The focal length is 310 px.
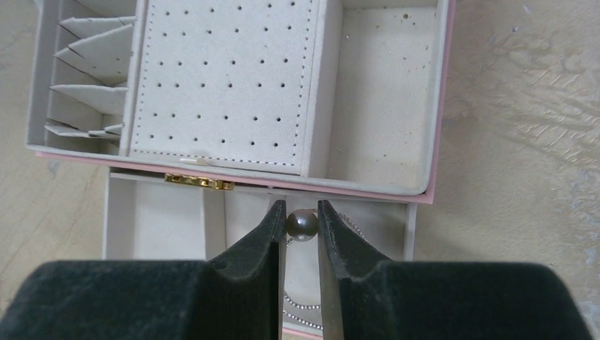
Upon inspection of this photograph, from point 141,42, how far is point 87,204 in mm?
181

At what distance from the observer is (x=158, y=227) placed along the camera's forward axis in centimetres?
24.3

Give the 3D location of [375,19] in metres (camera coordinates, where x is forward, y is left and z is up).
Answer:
(0.163, -0.037, 0.083)

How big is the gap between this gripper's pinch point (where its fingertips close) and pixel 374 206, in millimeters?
68

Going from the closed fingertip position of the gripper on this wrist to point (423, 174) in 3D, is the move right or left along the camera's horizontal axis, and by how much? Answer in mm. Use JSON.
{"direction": "right", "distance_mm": 47}

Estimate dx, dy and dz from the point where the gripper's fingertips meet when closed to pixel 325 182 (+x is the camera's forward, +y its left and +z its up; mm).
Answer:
(-21, -10, 12)

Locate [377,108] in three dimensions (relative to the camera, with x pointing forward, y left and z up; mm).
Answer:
(163, -38, 35)

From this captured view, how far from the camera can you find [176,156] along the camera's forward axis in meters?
0.16

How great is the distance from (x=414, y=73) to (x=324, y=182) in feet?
0.26

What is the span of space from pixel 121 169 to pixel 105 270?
0.739 ft

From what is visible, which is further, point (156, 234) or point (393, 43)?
point (156, 234)

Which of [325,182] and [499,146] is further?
[499,146]

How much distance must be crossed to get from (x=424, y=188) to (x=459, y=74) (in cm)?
11.4

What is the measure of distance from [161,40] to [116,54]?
43 mm

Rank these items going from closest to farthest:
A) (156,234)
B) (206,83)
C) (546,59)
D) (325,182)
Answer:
(325,182)
(206,83)
(546,59)
(156,234)

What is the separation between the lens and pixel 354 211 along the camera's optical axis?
20.0 centimetres

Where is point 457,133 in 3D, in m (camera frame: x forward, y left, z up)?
(0.190, -0.094, 0.026)

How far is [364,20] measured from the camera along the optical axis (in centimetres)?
16.5

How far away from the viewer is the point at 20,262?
298 millimetres

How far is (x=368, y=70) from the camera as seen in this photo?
0.542 ft

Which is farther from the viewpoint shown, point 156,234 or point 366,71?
point 156,234

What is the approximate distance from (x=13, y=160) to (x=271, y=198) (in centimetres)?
28.9

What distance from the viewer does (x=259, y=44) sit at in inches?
5.91

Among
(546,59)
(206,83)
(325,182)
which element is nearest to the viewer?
(325,182)

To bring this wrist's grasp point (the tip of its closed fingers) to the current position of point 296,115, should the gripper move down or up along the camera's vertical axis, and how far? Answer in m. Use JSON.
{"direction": "up", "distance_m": 0.043}

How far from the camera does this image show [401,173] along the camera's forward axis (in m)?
0.16

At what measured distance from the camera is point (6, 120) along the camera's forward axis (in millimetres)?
313
